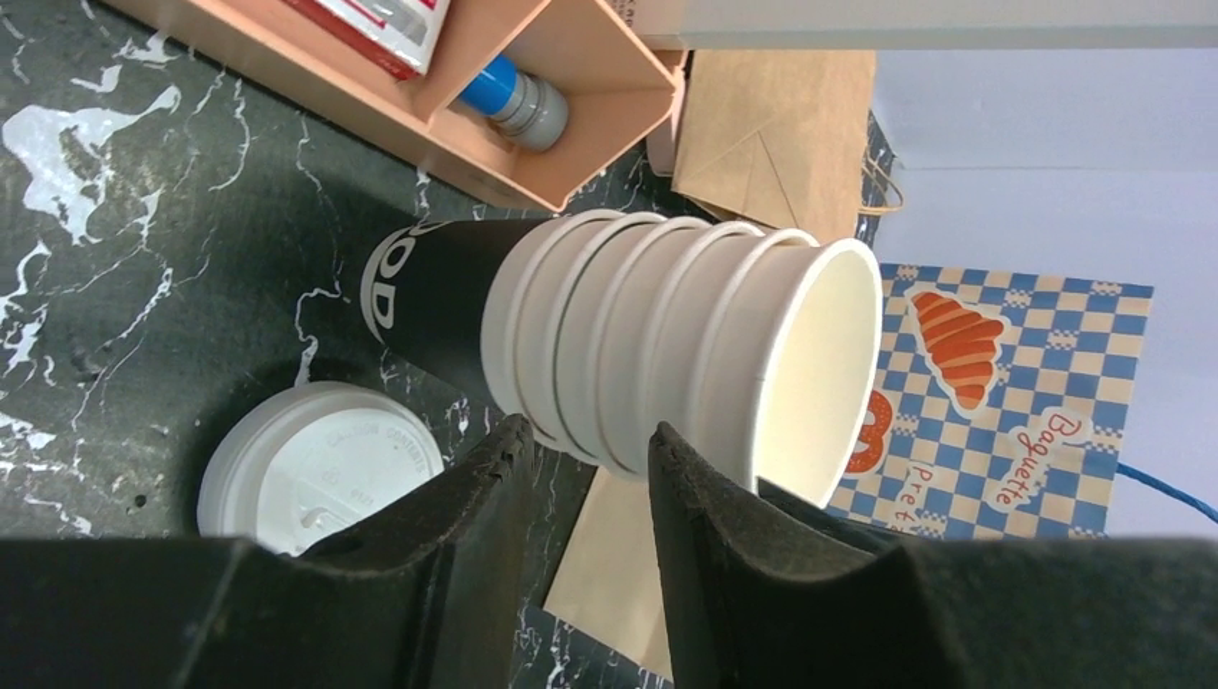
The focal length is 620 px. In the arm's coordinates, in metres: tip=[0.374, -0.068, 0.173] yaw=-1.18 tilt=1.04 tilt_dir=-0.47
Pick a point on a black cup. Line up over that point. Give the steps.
Black cup: at (424, 309)
Where the gripper would land: (274, 326)
Gap right in the picture ≈ 0.026 m
Gap up in the picture ≈ 0.011 m
Picture right, in the arm's axes = (cos(yaw), sin(yaw)) = (cos(-1.18), sin(-1.18)) = (0.381, -0.925)
Picture up, in the arm's axes = (-sin(yaw), cos(yaw)) = (0.925, 0.381)
Move = gap right × picture right + gap up × picture up = 0.026 × (0.381, -0.925) + 0.011 × (0.925, 0.381) = (0.020, -0.020) m
Target = tip + move = (0.374, -0.068) + (0.020, -0.020) = (0.394, -0.088) m
Length of the move = √(0.020² + (-0.020)²) = 0.028 m
Lined up before moving (within 0.02 m)? 0.028 ≥ 0.02, so no
